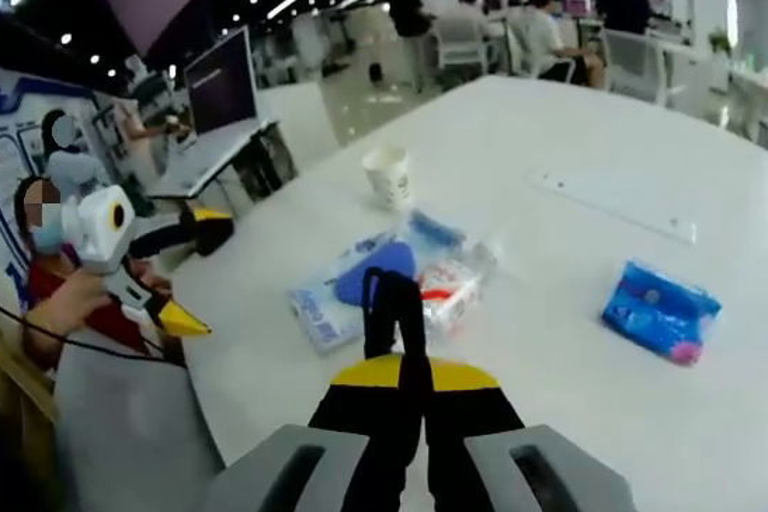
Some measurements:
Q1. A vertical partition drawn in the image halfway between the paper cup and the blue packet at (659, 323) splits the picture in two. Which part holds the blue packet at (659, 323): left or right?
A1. right

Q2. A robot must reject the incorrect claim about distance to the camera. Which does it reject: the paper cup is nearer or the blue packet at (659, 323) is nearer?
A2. the paper cup is nearer

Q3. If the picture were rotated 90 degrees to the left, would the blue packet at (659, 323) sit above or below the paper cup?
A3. above

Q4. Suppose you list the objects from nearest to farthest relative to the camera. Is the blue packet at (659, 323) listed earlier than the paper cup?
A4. yes

